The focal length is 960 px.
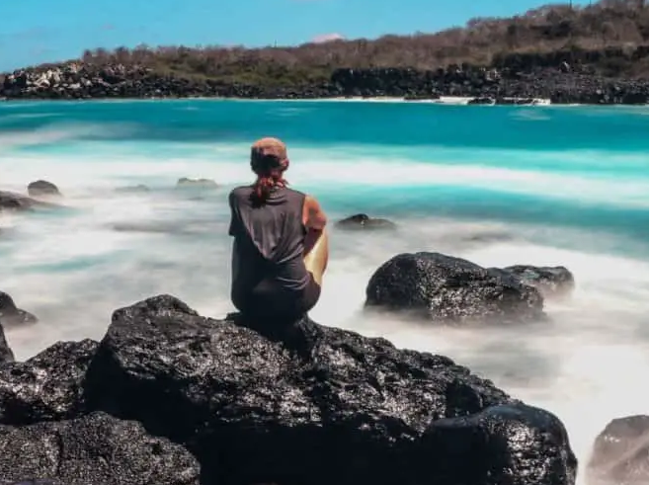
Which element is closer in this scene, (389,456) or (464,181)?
(389,456)

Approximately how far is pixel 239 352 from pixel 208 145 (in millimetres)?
29007

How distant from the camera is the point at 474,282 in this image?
8.69m

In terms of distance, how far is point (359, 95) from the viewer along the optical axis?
71.3 m

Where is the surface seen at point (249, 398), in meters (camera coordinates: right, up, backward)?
(-0.38, -0.79, -4.82)

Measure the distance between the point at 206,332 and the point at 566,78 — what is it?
6292 centimetres

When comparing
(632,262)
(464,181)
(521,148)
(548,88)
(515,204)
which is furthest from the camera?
(548,88)

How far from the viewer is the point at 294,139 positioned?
36.6 m

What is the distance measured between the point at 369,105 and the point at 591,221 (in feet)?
148

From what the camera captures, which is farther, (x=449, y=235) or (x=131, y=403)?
(x=449, y=235)

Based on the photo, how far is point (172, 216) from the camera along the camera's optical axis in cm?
1615

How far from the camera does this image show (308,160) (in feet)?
95.4

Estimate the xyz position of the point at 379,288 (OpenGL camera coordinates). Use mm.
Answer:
(515, -435, -9008)

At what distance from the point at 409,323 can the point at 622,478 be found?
10.6 ft

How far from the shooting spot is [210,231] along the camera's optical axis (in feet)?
47.8

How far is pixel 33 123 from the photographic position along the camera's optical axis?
143ft

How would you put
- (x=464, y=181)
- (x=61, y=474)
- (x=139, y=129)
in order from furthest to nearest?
(x=139, y=129) → (x=464, y=181) → (x=61, y=474)

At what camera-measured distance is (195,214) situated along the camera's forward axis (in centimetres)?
1637

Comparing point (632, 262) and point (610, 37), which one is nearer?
point (632, 262)

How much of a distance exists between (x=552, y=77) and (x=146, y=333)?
63.4 meters

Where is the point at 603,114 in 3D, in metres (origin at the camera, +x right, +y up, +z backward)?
(13.38, 6.18, -46.91)

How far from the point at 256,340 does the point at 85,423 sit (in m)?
1.12

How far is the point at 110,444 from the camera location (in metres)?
4.36
